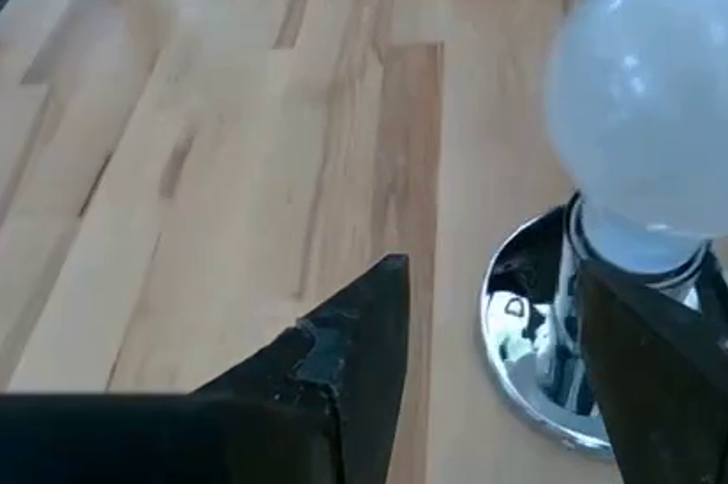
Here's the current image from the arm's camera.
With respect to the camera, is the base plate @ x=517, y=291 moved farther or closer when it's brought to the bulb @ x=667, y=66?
closer
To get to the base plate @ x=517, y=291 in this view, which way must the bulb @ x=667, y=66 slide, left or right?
left
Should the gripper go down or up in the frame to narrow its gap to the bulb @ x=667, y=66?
up
